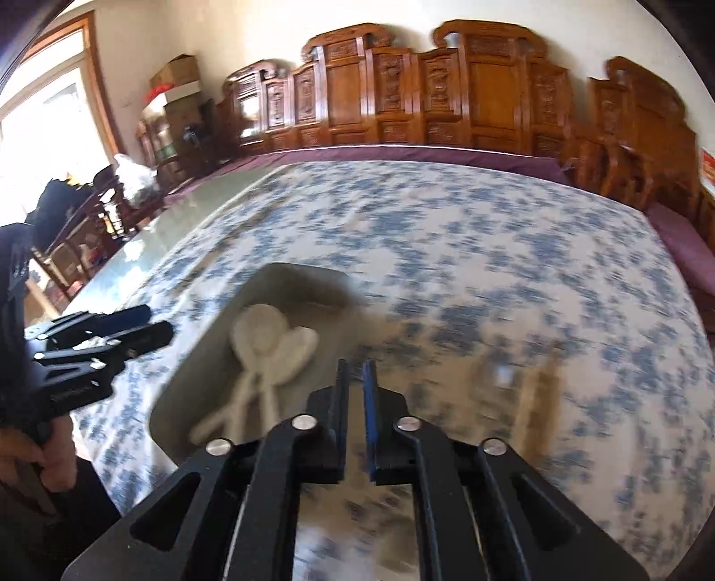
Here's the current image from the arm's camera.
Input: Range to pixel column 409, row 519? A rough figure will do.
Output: It's about 14 cm away.
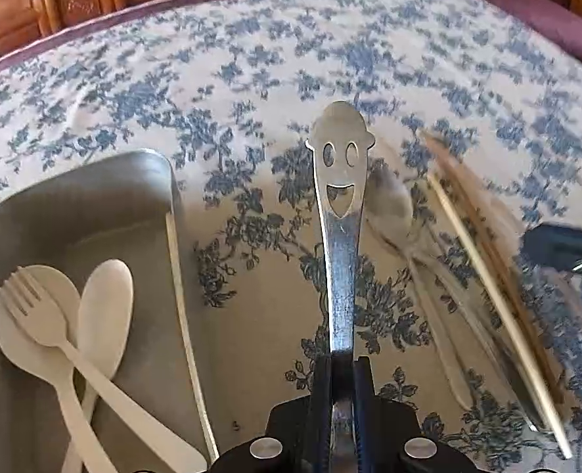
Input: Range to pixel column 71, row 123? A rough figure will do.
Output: It's about 35 cm away.
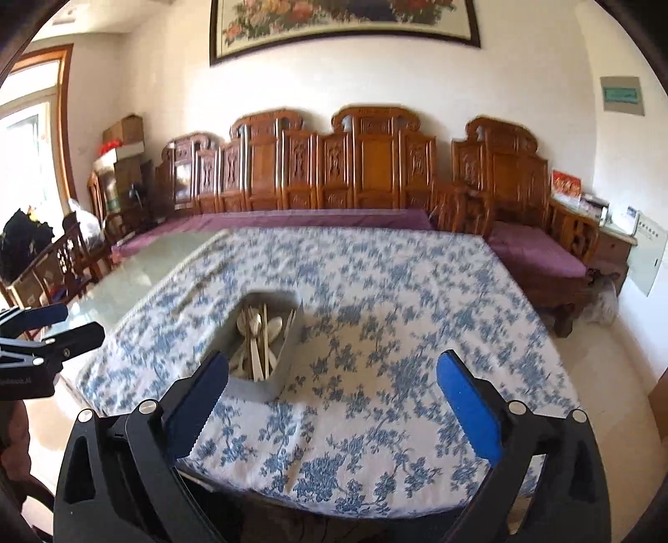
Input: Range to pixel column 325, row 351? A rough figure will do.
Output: It's about 42 cm away.
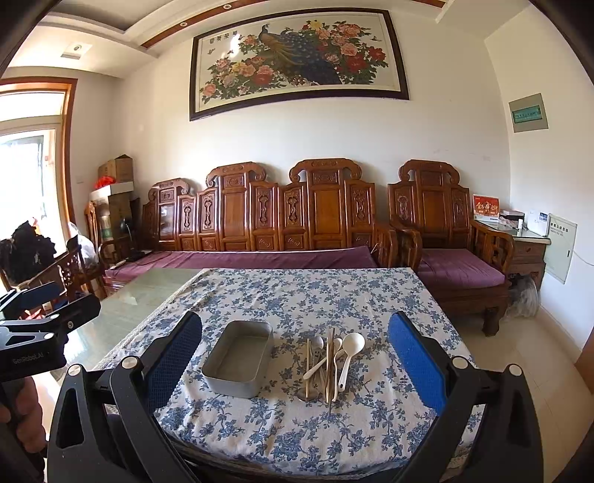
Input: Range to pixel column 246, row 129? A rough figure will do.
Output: It's about 161 cm away.
